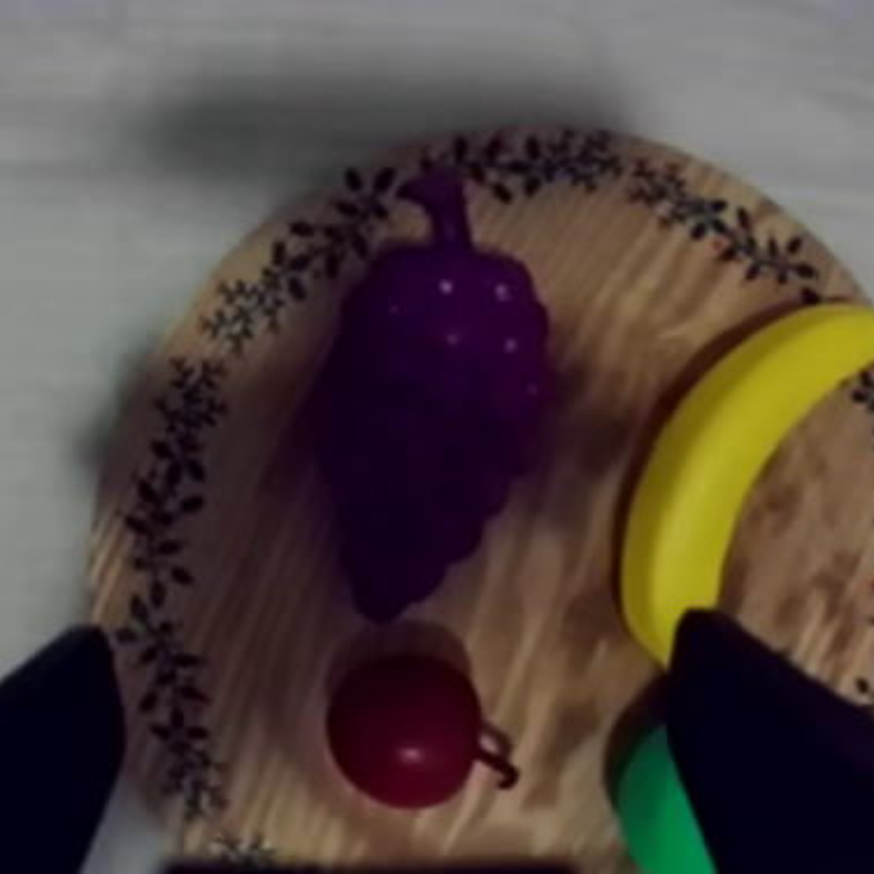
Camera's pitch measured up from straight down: 10 degrees
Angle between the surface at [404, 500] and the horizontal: 25 degrees
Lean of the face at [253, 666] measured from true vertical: 84 degrees
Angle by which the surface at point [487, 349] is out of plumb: 84 degrees
